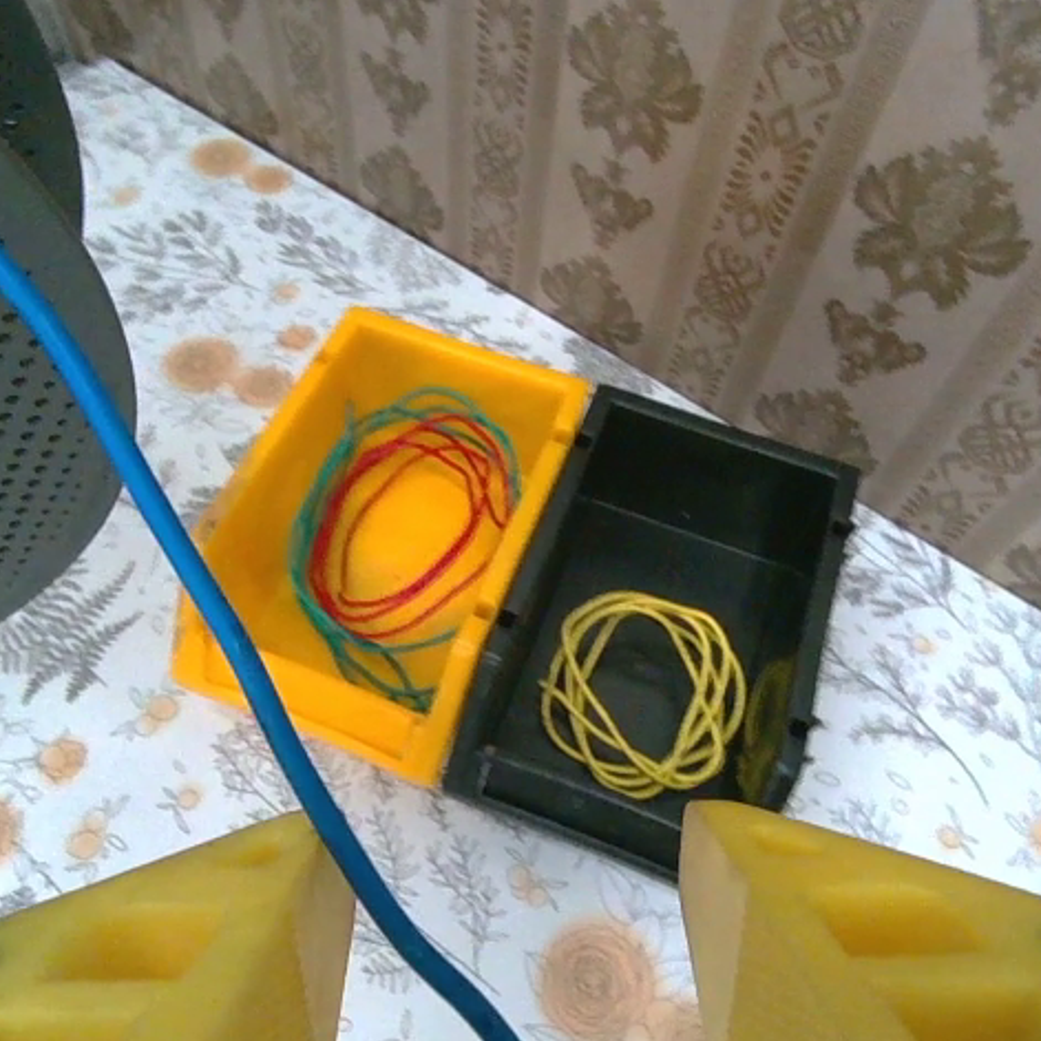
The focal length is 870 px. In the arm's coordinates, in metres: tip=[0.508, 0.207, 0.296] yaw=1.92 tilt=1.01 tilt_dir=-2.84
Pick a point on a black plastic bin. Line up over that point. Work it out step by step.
Black plastic bin: pixel (677, 507)
Where the gripper would land: (468, 1010)
Error right in the image: about 0.099 m
Error up in the image: about 0.213 m
Image right, in the arm's axes = (cos(yaw), sin(yaw)) = (cos(1.92), sin(1.92)) = (-0.342, 0.940)
Image up, in the arm's axes = (-sin(yaw), cos(yaw)) = (-0.940, -0.342)
Move = error right * image right + error up * image up = 0.099 * (-0.342, 0.940) + 0.213 * (-0.940, -0.342) = (-0.234, 0.020) m
Goal = tip + move = (0.508, 0.207) + (-0.234, 0.020) = (0.274, 0.227) m
Length of the move = sqrt((-0.234)^2 + 0.020^2) = 0.235 m
Lined up to begin with (within 0.02 m)? 0.235 >= 0.02, so no
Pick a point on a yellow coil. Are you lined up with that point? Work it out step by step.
Yellow coil: pixel (708, 730)
Where the gripper would land: (468, 1010)
Error right in the image: about 0.104 m
Error up in the image: about 0.106 m
Image right, in the arm's axes = (cos(yaw), sin(yaw)) = (cos(1.92), sin(1.92)) = (-0.342, 0.940)
Image up, in the arm's axes = (-sin(yaw), cos(yaw)) = (-0.940, -0.342)
Move = error right * image right + error up * image up = 0.104 * (-0.342, 0.940) + 0.106 * (-0.940, -0.342) = (-0.135, 0.062) m
Goal = tip + move = (0.508, 0.207) + (-0.135, 0.062) = (0.373, 0.269) m
Length of the move = sqrt((-0.135)^2 + 0.062^2) = 0.149 m
Lined up (within 0.02 m)? 0.149 >= 0.02, so no
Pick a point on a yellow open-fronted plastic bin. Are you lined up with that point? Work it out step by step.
Yellow open-fronted plastic bin: pixel (379, 359)
Where the gripper would land: (468, 1010)
Error right in the image: about -0.047 m
Error up in the image: about 0.265 m
Image right, in the arm's axes = (cos(yaw), sin(yaw)) = (cos(1.92), sin(1.92)) = (-0.342, 0.940)
Image up, in the arm's axes = (-sin(yaw), cos(yaw)) = (-0.940, -0.342)
Move = error right * image right + error up * image up = -0.047 * (-0.342, 0.940) + 0.265 * (-0.940, -0.342) = (-0.233, -0.135) m
Goal = tip + move = (0.508, 0.207) + (-0.233, -0.135) = (0.275, 0.072) m
Length of the move = sqrt((-0.233)^2 + (-0.135)^2) = 0.269 m
Lined up (within 0.02 m)? 0.269 >= 0.02, so no
